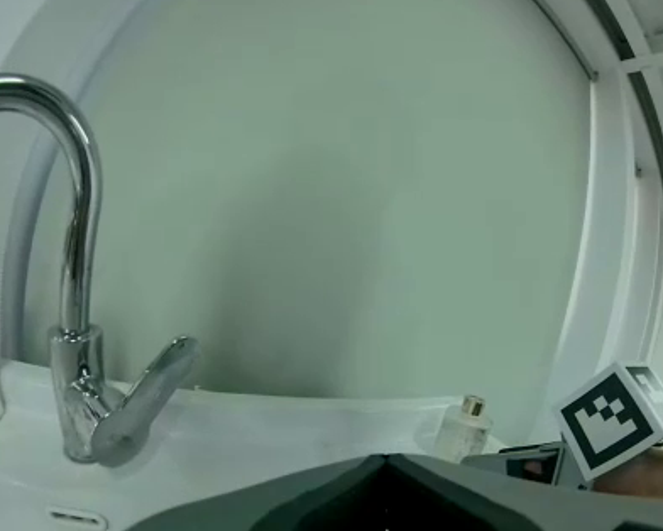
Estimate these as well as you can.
**Question:** is the camera less than 0.5 m away from the bottle at pixel (467, 428)
**Answer:** yes

**Question:** Compute the depth of point (493, 293) in camera coordinates.
**Answer:** about 0.592 m

**Question:** Now determine: point (241, 147) or point (506, 225), which is farther from the camera?
**Answer:** point (506, 225)

**Question:** Between the bottle at pixel (467, 428) and point (241, 147), how far is it?
**Answer:** about 0.517 m

**Question:** Need depth of point (555, 401) from the camera.
**Answer:** about 0.714 m

**Question:** Say whether point (379, 213) sits closer to the lens than point (215, 445) does.
**Answer:** no

**Question:** Please tell me the depth of point (523, 268) as seen from the camera.
**Answer:** about 0.650 m

**Question:** Can you estimate how far point (506, 225) is from point (523, 268)?
**Answer:** about 0.158 m

